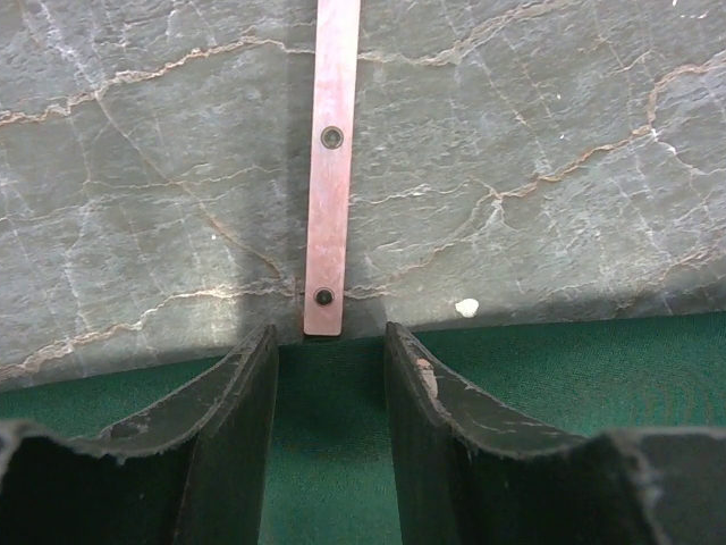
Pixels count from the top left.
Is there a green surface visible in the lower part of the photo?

Yes, there is.

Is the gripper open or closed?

The gripper is open.

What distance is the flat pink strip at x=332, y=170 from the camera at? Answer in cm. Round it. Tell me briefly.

Somewhere near 14 cm.

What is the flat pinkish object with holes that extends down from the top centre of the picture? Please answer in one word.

Strip

